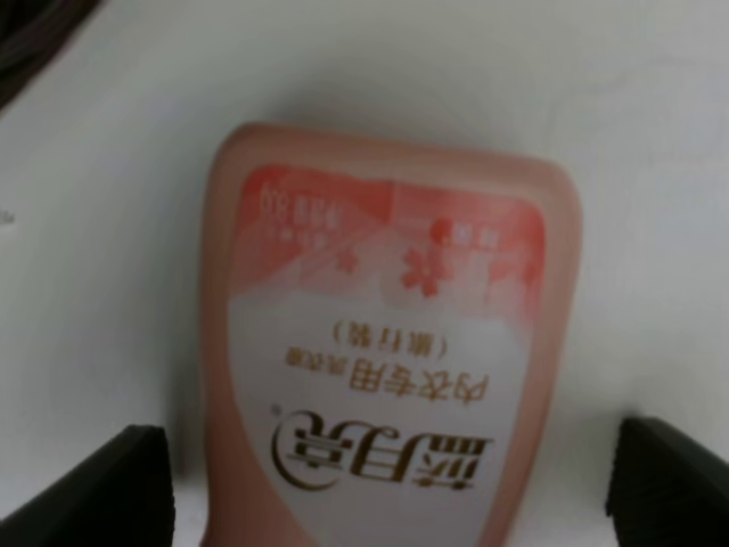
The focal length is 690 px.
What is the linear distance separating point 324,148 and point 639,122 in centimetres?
5.7

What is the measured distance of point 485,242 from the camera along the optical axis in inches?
3.42

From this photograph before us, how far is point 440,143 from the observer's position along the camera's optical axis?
11.7cm

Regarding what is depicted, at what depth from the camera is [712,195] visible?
11.5 cm

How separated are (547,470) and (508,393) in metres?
0.041

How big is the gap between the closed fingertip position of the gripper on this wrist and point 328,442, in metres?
0.033

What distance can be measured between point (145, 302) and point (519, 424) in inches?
2.79

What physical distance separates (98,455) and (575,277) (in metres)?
0.082

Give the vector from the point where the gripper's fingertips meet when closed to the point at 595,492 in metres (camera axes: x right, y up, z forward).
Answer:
(0.037, -0.008, 0.001)

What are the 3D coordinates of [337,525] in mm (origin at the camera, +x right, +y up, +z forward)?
(-4, -34, 95)

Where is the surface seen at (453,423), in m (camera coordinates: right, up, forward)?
(0.011, -0.019, 0.091)

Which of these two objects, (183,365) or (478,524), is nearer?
(478,524)

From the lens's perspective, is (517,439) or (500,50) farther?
(500,50)

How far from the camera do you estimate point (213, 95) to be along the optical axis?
119mm

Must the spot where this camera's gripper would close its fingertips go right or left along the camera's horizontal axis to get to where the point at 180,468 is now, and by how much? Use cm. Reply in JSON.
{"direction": "left", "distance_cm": 3.9}

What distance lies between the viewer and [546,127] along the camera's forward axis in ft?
0.378

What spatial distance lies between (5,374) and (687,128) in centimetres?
12.8

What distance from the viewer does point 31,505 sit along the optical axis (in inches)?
3.67

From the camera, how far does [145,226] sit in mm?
124

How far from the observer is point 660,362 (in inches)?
4.74

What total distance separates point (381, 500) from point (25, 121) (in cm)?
8.8

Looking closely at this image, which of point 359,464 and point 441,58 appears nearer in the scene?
point 359,464

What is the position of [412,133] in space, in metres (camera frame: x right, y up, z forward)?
(0.007, 0.025, 0.117)

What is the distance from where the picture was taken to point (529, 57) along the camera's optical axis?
0.373ft
